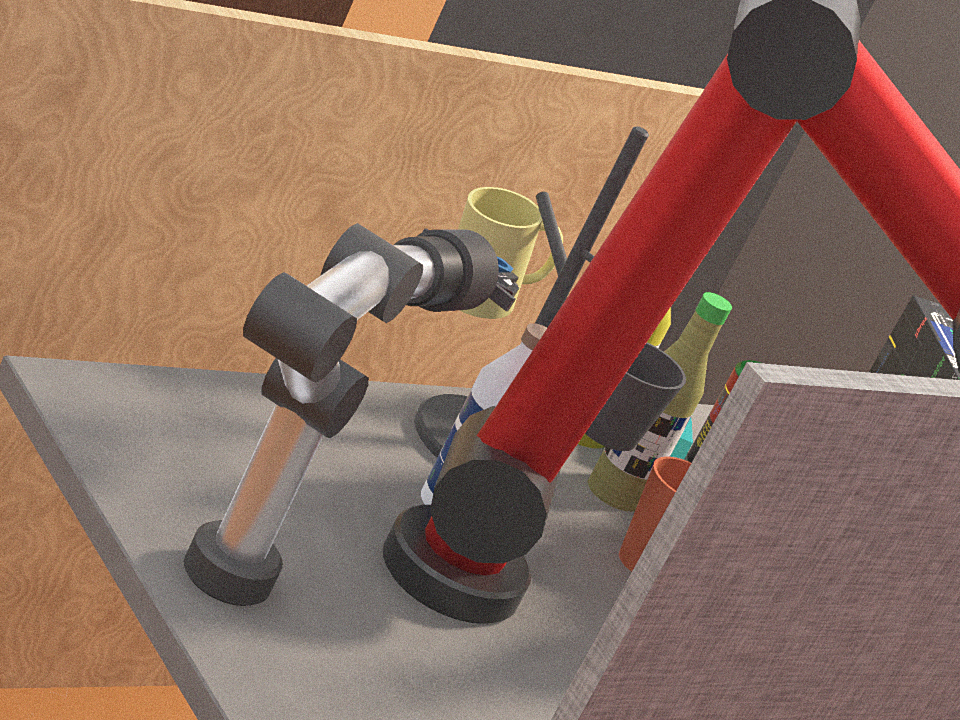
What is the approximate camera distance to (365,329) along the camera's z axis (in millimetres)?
2897

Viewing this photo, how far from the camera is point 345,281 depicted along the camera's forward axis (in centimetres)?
206.1

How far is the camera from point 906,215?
6.833 feet

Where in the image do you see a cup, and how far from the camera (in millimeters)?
(637, 400), 2398 millimeters

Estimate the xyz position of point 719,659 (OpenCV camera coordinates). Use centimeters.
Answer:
(15.7, 19.6, 172.7)

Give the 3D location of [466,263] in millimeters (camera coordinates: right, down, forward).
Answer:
(-12, -83, 2277)

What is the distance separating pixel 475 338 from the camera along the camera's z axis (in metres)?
2.99

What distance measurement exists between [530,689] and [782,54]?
0.59 metres

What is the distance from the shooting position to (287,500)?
213.9cm

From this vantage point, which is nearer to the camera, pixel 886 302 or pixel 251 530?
pixel 251 530

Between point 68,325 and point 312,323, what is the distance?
78.7cm

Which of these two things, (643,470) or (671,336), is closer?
(643,470)

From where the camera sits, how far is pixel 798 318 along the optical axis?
3.50 meters

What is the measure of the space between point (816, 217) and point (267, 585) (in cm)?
142.1

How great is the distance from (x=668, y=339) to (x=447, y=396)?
905 mm

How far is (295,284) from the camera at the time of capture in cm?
197.7

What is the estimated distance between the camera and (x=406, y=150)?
2768 millimetres

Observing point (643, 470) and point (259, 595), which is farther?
point (643, 470)
